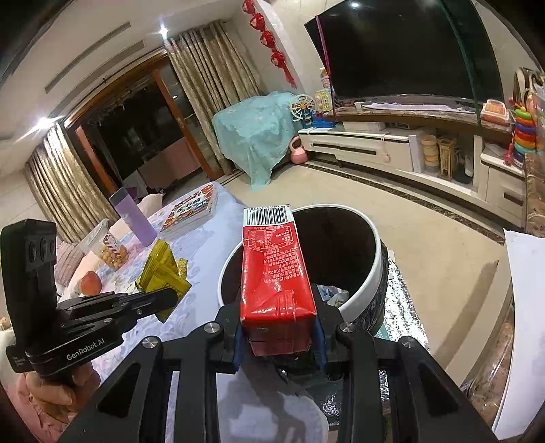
I need the width of the red wrapper at pixel (277,302). [millimetres] Just the number.
30
How do the red wrapper at pixel (277,302) and the purple bottle at pixel (123,203) compare, which is closer to the camera?
red wrapper
